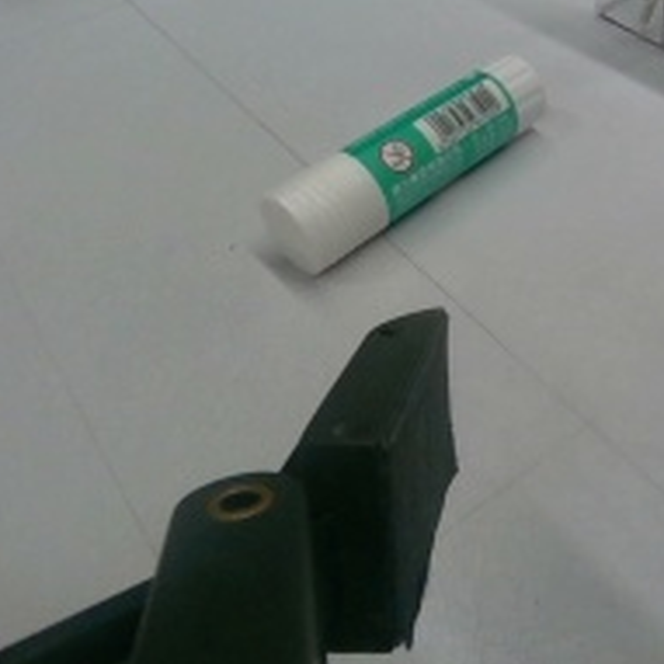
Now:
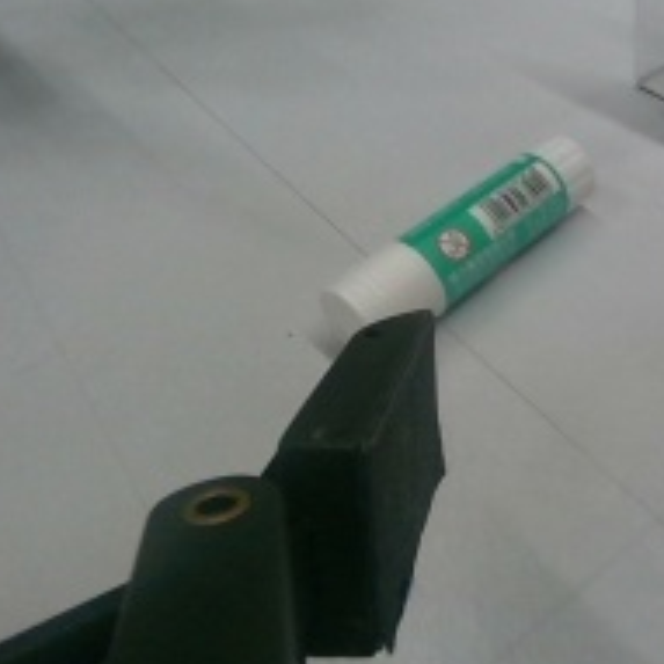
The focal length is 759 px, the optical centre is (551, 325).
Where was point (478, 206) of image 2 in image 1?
[423, 120]
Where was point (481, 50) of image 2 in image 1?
out of view
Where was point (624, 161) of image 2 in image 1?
[579, 86]
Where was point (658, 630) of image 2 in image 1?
[580, 530]
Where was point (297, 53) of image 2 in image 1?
out of view
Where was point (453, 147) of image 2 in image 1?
[408, 67]
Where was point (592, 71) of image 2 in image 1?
out of view
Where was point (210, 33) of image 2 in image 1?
out of view
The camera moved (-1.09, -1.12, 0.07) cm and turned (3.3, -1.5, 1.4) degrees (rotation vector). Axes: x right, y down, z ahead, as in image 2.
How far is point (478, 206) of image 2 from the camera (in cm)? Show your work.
Same point in image 1: (423, 120)
Lens distortion: small
Corrected for the turn = (423, 120) rotated by (-3.3, 1.5, -1.4) degrees = (441, 170)
Shift in x = 441 - 478 = -37 px
Pixels from centre = 441 - 551 = -110 px
Depth = (focal length · move right - pixels from centre · move ahead) / shift = (759 · (-1.09) - (-110) · 0.07) / (-37) = (-827.31 - (-7.7)) / (-37) = -819.61 / (-37) = 22.2 cm
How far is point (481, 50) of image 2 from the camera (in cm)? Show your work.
Same point in image 1: out of view, so can't triangulate
Depth ≈ 35.1 cm
